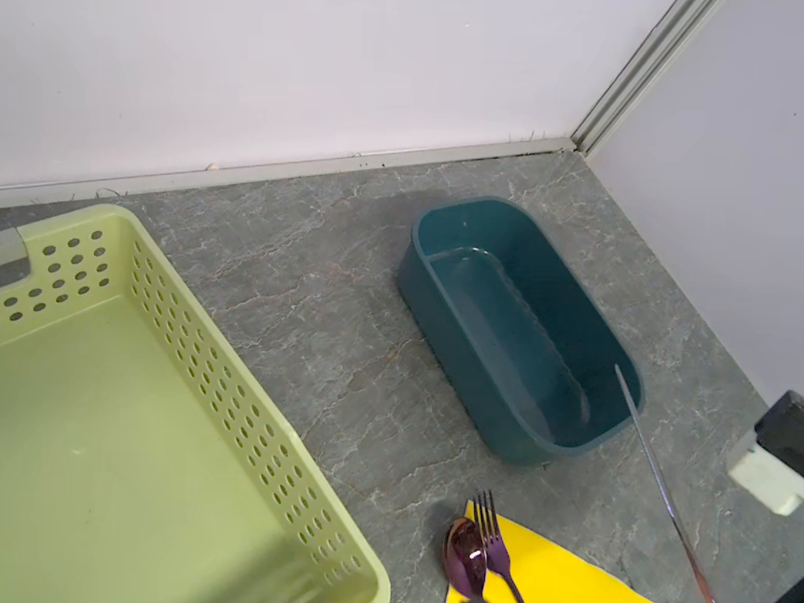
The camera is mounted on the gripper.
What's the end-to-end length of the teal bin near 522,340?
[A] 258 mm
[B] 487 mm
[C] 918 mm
[A] 258 mm
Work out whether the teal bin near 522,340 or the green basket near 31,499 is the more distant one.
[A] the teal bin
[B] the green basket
[A] the teal bin
